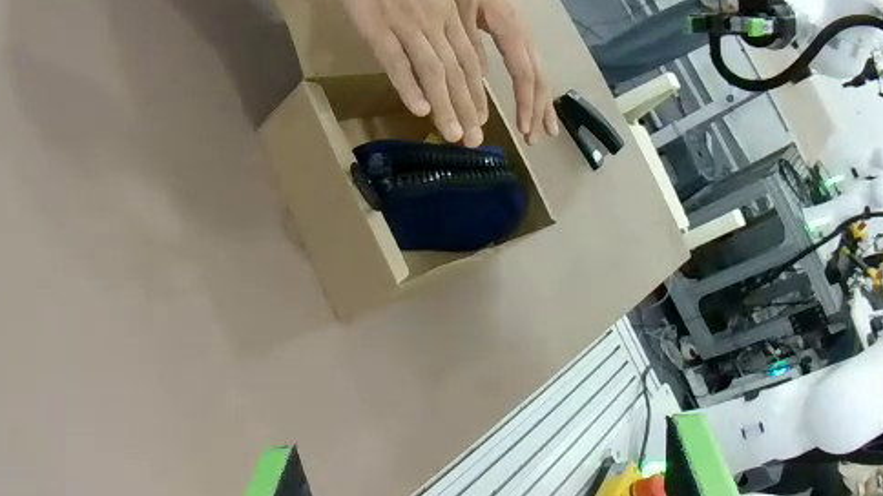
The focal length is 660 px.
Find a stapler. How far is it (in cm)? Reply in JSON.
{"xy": [586, 124], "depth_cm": 93.6}
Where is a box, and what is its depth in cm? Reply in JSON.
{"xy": [325, 42], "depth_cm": 52.5}
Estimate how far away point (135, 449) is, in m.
0.387
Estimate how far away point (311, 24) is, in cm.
52.1
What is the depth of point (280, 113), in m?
0.522
